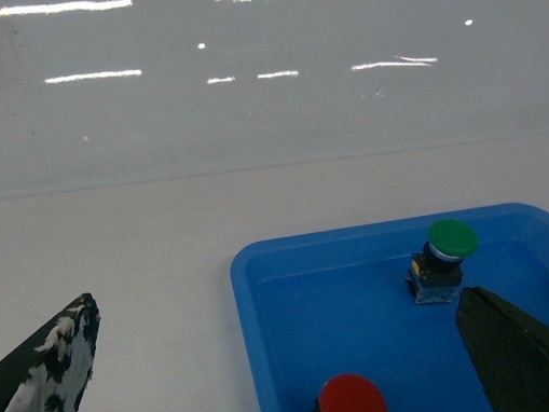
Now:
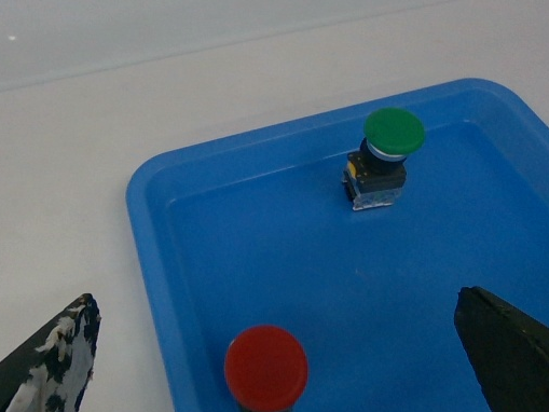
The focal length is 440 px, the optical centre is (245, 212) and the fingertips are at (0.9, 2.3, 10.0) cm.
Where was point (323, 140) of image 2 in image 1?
[390, 243]
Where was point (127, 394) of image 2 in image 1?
out of view
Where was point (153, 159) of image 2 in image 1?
[252, 244]
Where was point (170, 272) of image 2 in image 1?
[264, 336]
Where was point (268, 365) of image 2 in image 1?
[355, 404]
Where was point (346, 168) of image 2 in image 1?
[410, 267]
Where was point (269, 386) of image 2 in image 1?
out of view
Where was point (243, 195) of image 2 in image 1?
[322, 282]
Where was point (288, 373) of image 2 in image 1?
out of view
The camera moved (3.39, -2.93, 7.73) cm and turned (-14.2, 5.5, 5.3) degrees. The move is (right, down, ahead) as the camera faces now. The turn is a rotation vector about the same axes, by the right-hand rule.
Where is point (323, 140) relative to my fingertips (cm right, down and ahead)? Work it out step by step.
In image 1: (390, 243)
Lens distortion: small
Corrected for the turn = (390, 243) rotated by (14.2, -5.5, -5.3) degrees = (344, 122)
Disparity in x = 344 - 323 = 21 px
Pixels from centre = 344 - 245 = 99 px
Depth = (focal length · move right - pixels from centre · move ahead) / disparity = (440 · 3.39 - 99 · 7.73) / 21 = (1491.6 - 765.27) / 21 = 726.33 / 21 = 34.6 cm
Right of the camera = (x - centre x) · depth / focal length = (323 - 245) · 34.6 / 440 = 6.1 cm
Down from the camera = (y - centre y) · depth / focal length = (140 - 212) · 34.6 / 440 = -5.7 cm
Offset = (right, down, depth) - fingertips = (6.1, -5.7, 34.6) - (0.9, 2.3, 10.0) = (5.2, -8.0, 24.6) cm
Would closing now pinch that exact spot? no
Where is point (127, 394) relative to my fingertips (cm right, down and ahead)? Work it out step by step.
In image 1: out of view, so can't triangulate
Depth by eye ≈ 26.3 cm
Right of the camera = (x - centre x) · depth / focal length = (127 - 245) · 26.3 / 440 = -7.1 cm
Down from the camera = (y - centre y) · depth / focal length = (394 - 212) · 26.3 / 440 = 10.9 cm
Offset = (right, down, depth) - fingertips = (-7.1, 10.9, 26.3) - (0.9, 2.3, 10.0) = (-8.0, 8.6, 16.3) cm
Would closing now pinch that exact spot? no
